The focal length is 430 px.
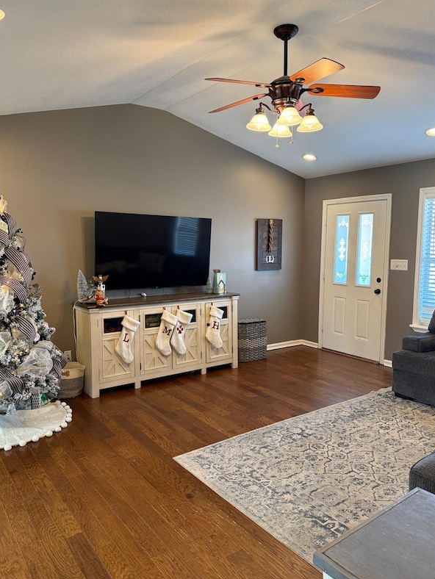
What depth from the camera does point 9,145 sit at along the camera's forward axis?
3.92 metres

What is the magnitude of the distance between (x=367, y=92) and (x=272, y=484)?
2.45 metres

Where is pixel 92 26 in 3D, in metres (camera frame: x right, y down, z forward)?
(-0.68, -1.44, 2.36)

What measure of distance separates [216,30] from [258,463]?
2.85 meters

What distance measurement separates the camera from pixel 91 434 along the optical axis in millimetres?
3326

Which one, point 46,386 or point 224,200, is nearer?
point 46,386

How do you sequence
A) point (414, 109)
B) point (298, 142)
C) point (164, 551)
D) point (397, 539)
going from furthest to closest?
point (298, 142) → point (414, 109) → point (164, 551) → point (397, 539)

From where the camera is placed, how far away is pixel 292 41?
3086mm

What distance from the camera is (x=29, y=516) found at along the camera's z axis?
7.66 feet

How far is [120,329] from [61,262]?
898 millimetres

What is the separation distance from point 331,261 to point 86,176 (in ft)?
11.2

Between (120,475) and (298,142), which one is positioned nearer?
(120,475)

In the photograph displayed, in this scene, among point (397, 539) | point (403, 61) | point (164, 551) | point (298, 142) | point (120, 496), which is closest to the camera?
point (397, 539)

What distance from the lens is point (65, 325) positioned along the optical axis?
4384 mm

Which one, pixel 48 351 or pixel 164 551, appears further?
pixel 48 351

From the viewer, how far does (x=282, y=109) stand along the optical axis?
8.82 ft

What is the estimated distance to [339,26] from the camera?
286cm

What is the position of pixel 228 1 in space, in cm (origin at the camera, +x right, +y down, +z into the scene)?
(6, -160, 241)

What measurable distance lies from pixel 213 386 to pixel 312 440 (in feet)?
4.84

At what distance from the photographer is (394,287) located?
5252 millimetres

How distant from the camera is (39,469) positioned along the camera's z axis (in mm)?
2798

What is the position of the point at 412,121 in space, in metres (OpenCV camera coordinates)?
(1.82, -1.56, 4.06)

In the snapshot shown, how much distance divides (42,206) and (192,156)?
1879 mm
